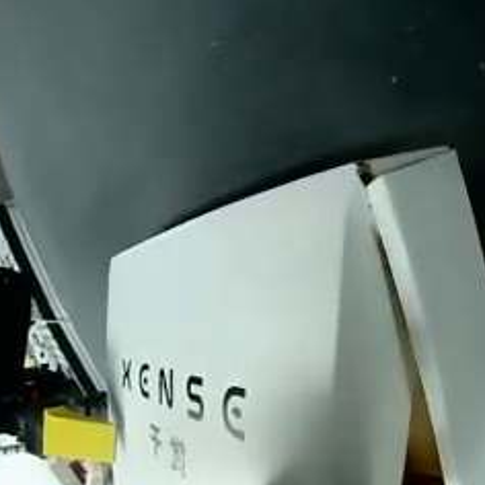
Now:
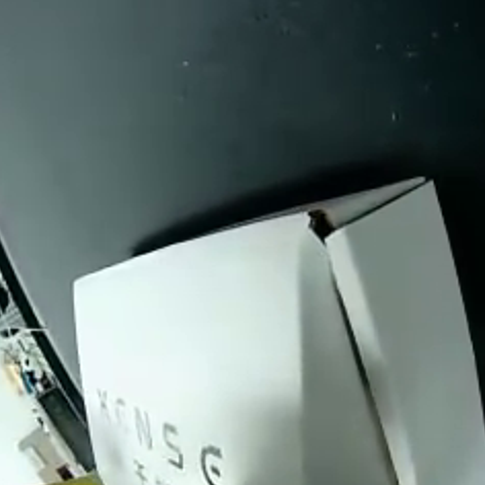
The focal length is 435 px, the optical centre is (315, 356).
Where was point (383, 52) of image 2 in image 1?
[399, 34]
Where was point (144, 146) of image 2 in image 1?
[171, 129]
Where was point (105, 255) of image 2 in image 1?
[135, 235]
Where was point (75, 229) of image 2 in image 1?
[97, 214]
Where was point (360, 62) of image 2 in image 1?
[378, 43]
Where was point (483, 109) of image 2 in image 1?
out of view
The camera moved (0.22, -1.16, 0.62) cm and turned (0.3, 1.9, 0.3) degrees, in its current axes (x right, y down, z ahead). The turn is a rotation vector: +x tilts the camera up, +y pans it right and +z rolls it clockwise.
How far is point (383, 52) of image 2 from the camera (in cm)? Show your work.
Match in image 1: (399, 34)
Lens distortion: too large to triangulate
Depth by eye: about 8.4 cm
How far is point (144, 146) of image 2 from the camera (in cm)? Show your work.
Match in image 1: (171, 129)
Lens distortion: too large to triangulate
Depth by eye: about 16.9 cm
